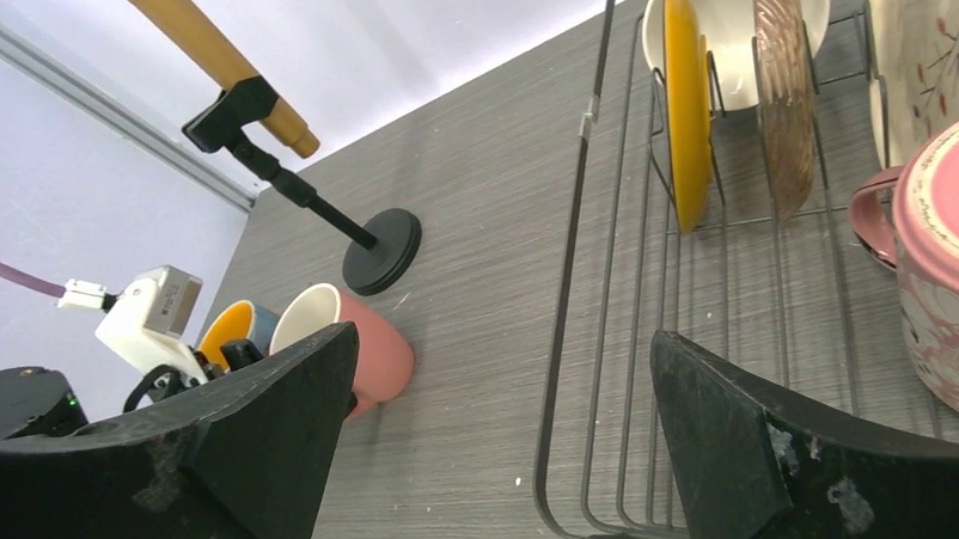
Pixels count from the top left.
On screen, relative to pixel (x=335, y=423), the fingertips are higher.
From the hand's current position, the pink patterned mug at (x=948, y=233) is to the right.
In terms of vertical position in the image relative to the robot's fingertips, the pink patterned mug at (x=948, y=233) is further up.
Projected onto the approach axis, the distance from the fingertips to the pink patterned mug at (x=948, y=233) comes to 33 millimetres.
